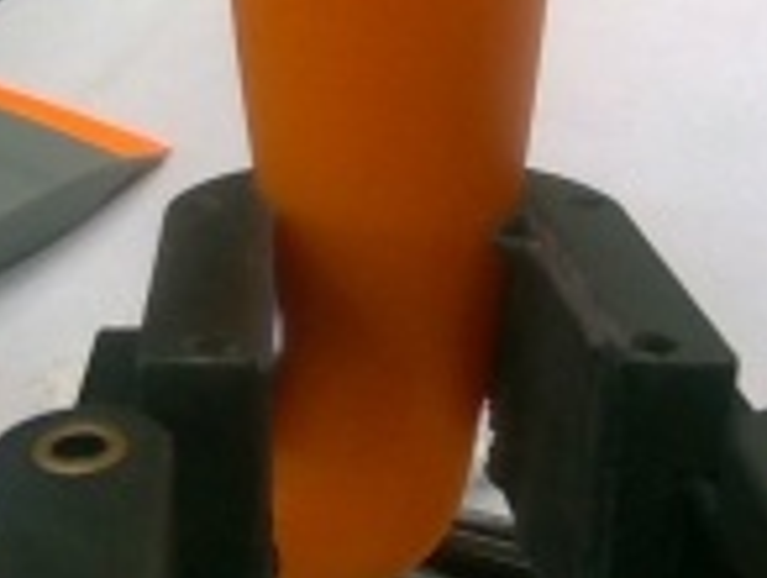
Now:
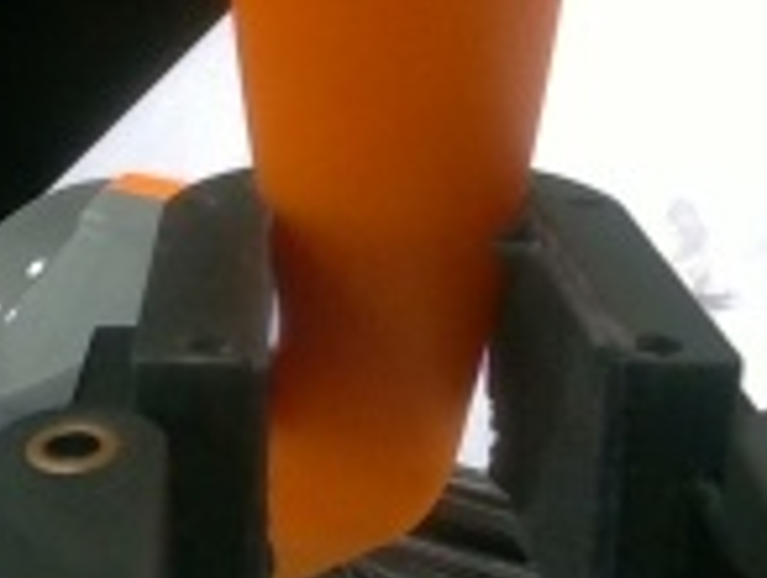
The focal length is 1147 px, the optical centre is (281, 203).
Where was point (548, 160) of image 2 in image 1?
hidden
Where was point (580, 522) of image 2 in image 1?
on the gripper
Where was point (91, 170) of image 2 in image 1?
out of view
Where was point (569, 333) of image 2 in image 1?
on the gripper
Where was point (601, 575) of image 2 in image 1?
on the gripper
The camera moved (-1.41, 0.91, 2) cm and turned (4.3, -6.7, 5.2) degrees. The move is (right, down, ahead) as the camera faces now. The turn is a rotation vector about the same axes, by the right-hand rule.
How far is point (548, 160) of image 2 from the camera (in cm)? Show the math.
Match in image 1: hidden, so can't triangulate
Depth by eye ≈ 40.3 cm
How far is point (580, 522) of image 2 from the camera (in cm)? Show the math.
Match in image 1: it moves with the camera, so can't triangulate
Depth by eye ≈ 8.1 cm
